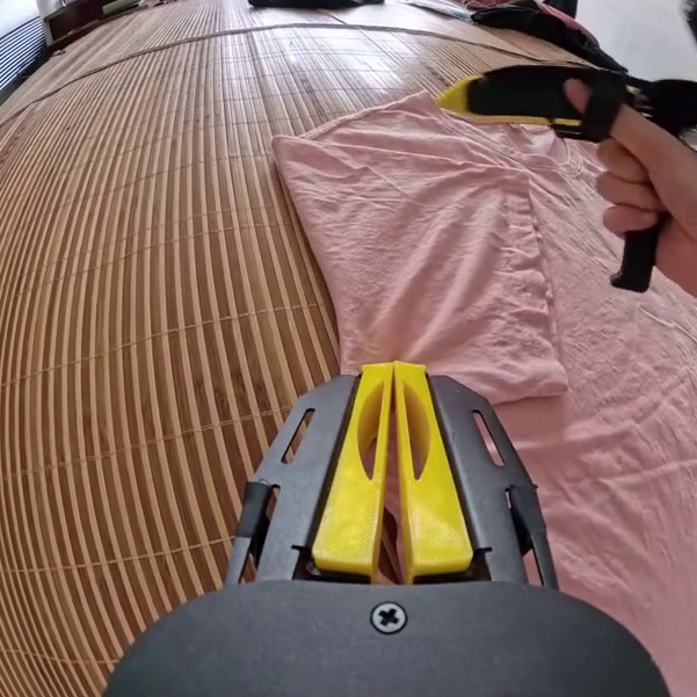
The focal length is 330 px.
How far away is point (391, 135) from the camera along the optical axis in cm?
31.7

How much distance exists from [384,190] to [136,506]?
311 mm

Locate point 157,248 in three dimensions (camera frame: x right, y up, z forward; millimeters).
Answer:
(-160, 83, 245)

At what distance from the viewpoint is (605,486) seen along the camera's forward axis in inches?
7.46

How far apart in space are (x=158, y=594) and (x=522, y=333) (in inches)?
12.38

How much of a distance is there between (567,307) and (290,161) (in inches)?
11.51

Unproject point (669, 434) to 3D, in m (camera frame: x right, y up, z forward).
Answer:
(0.301, -0.077, 0.207)

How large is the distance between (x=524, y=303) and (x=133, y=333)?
30.3cm

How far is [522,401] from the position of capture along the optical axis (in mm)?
214

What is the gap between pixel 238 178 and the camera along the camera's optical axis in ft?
0.927

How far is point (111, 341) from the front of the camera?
0.694ft

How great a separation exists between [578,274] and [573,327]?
0.225 ft

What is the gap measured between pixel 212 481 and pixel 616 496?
11.61 inches

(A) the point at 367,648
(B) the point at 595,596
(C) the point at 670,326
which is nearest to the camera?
(A) the point at 367,648

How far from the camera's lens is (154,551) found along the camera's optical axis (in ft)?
0.529

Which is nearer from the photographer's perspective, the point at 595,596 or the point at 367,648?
the point at 367,648

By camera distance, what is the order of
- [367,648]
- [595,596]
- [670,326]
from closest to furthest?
1. [367,648]
2. [595,596]
3. [670,326]

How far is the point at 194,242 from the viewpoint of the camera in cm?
24.9

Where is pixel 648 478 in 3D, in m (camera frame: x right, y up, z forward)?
(0.255, -0.109, 0.190)

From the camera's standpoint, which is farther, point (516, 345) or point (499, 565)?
point (516, 345)

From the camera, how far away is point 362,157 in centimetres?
29.8

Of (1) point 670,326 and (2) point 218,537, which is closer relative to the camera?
(2) point 218,537

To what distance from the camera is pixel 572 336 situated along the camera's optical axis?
0.784ft
